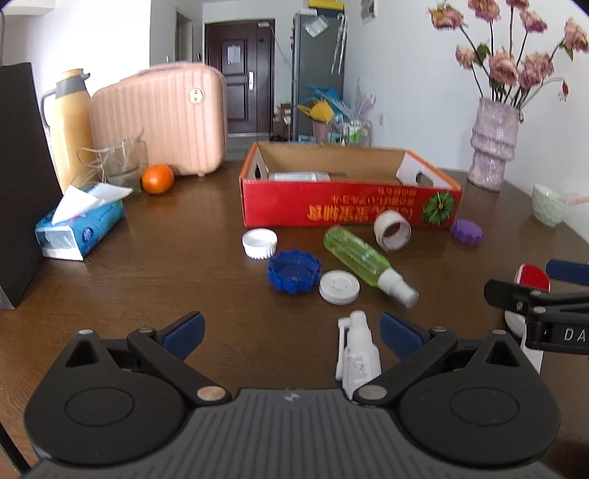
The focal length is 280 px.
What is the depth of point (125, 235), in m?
0.36
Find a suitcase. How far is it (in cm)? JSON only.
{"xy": [176, 104], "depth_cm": 45.2}
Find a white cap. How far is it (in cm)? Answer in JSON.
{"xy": [260, 241], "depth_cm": 32.5}
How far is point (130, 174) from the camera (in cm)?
45.4
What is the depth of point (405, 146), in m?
1.49
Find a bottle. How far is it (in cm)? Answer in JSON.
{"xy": [344, 245], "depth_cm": 30.2}
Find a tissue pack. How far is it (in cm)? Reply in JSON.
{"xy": [72, 238], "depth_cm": 28.2}
